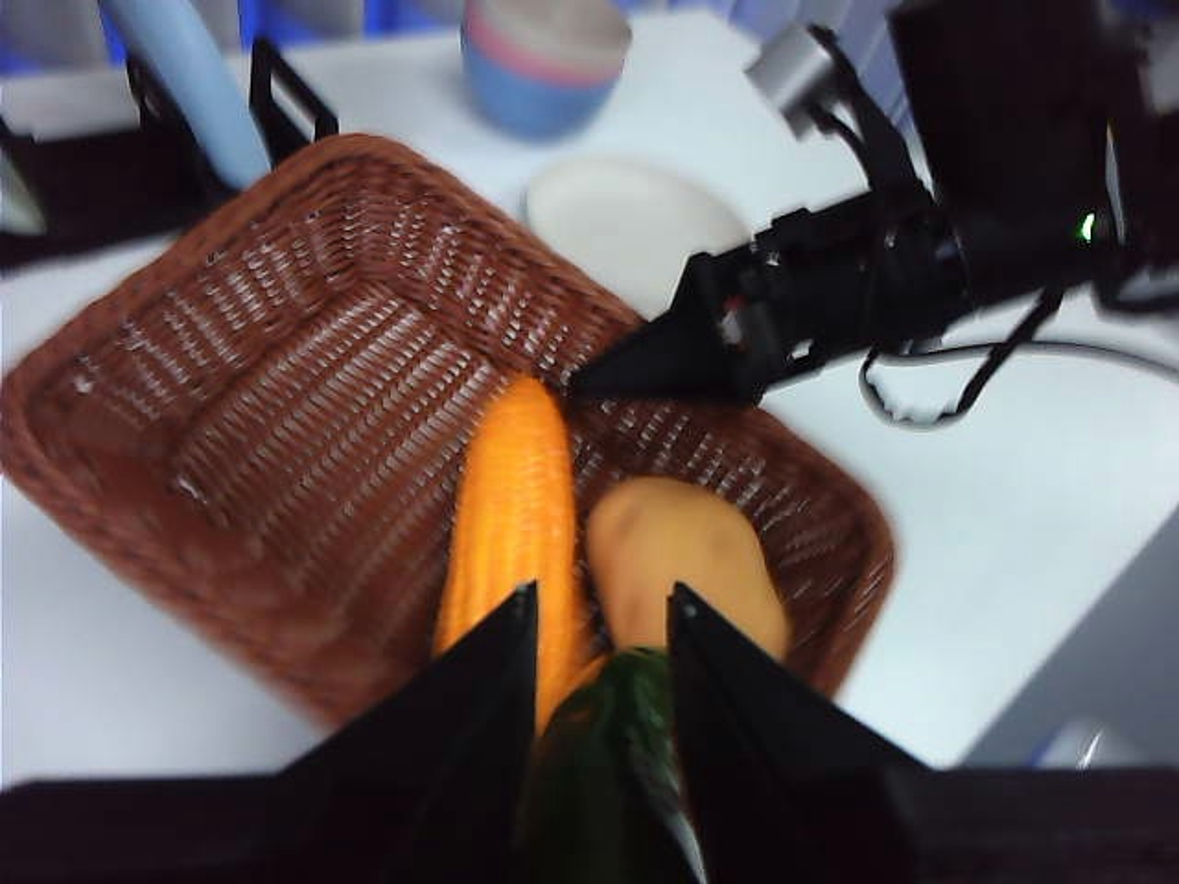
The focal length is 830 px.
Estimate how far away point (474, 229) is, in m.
0.406
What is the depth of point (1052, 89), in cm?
25.3
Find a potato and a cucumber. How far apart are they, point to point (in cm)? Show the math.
Potato: at (686, 562), depth ≈ 33.0 cm
Cucumber: at (618, 774), depth ≈ 10.7 cm
Gap in the image plane ≈ 3.1 cm
Depth gap = 33.0 - 10.7 = 22.3 cm
Distance = sqrt(gap in the image plane^2 + depth gap^2) = sqrt(3.1^2 + 22.3^2) = 22.5 cm
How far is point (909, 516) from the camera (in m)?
0.583
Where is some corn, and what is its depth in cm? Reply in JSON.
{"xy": [511, 525], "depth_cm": 33.4}
